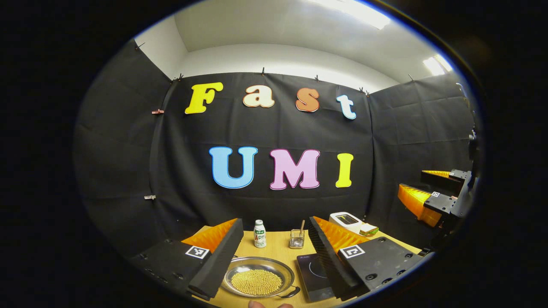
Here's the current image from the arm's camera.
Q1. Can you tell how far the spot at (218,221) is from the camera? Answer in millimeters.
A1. Around 840 mm

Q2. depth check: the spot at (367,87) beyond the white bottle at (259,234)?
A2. Yes

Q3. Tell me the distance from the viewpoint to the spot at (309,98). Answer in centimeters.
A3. Around 98.9 cm

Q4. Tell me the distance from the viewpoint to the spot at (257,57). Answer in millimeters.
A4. Around 1009 mm

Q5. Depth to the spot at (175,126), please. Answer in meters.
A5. Around 0.856 m

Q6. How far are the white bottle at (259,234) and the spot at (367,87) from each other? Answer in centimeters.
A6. Around 182.8 cm

